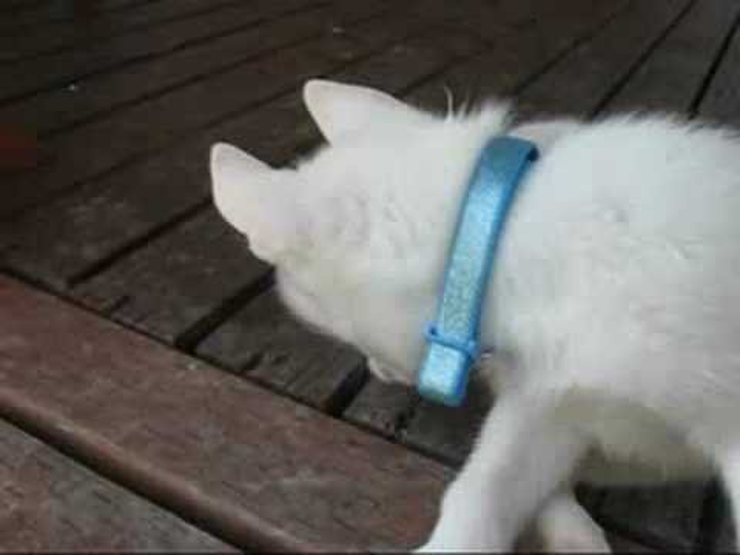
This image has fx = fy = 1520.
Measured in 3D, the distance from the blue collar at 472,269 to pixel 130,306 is 184 mm.
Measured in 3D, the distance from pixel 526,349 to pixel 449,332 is 30 mm.
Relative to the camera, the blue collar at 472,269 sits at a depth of 530 mm.
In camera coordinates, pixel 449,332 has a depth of 532 mm.
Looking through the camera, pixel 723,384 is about 522 mm away.
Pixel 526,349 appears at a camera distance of 541 mm.
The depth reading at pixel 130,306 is 651 mm.
